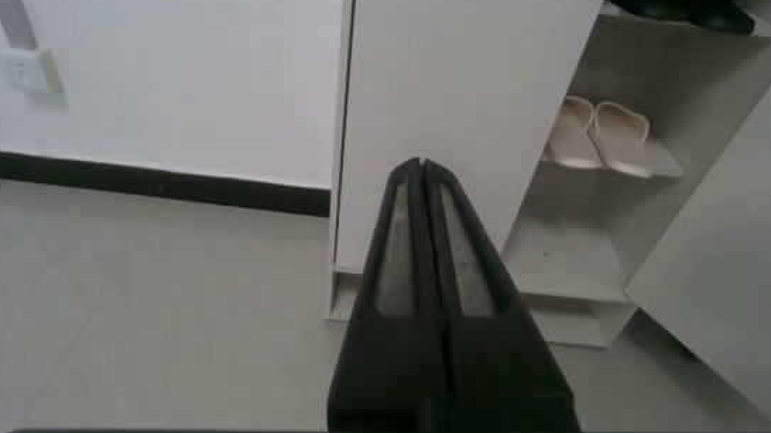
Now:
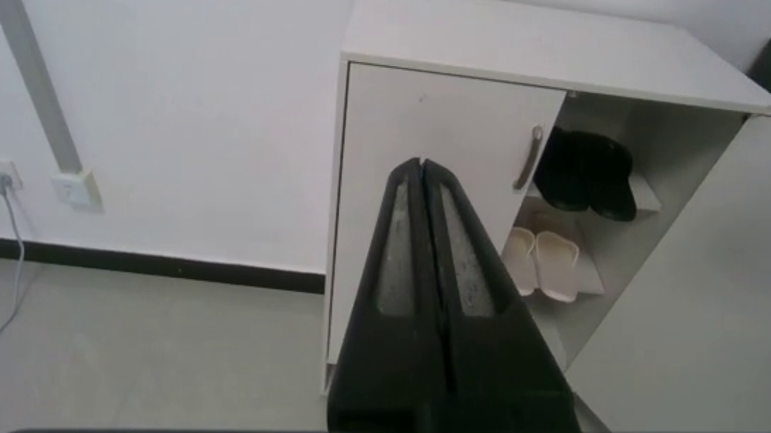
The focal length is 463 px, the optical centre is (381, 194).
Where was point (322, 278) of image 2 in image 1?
[327, 194]
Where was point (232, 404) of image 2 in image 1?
[216, 330]
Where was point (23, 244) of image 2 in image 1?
out of view
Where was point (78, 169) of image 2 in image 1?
[32, 45]
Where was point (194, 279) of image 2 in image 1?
[176, 199]
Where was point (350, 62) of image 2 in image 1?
out of view
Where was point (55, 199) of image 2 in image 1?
[8, 89]
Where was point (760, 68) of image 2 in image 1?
out of view
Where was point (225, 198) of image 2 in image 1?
[211, 84]
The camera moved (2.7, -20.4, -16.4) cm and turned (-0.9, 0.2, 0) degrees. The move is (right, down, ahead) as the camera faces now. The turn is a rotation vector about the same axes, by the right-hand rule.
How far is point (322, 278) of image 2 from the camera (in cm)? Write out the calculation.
Same point in image 1: (327, 194)
Lens distortion: small
Corrected for the turn = (327, 194) rotated by (0.9, -0.2, 0) degrees = (325, 187)
Disparity in y = 187 - 278 = -91 px
Pixels from centre = 187 - 194 = -7 px
Depth = (focal length * move down - pixels from centre * move ahead) / disparity = (463 * (-20.4) - (-7) * (-16.4)) / (-91) = (-9445.2 - 114.8) / (-91) = -9560 / (-91) = 105.1 cm
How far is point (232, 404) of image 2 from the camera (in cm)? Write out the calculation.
Same point in image 1: (216, 330)
Lens distortion: small
Corrected for the turn = (216, 330) rotated by (0.9, -0.2, 0) degrees = (215, 322)
Disparity in y = 322 - 404 = -82 px
Pixels from centre = 322 - 194 = 128 px
Depth = (focal length * move down - pixels from centre * move ahead) / disparity = (463 * (-20.4) - 128 * (-16.4)) / (-82) = (-9445.2 - (-2099.2)) / (-82) = -7346 / (-82) = 89.6 cm
